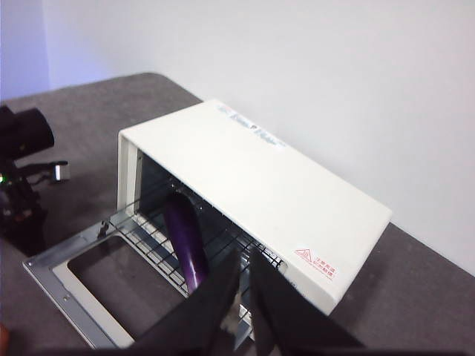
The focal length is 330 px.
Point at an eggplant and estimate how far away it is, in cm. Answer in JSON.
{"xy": [186, 240], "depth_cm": 47.0}
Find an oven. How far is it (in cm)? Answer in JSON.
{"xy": [260, 182], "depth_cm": 46.3}
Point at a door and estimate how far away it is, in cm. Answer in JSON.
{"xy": [56, 278], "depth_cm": 48.9}
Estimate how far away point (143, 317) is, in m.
0.49
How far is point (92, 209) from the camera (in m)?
0.60
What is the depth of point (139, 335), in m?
0.47
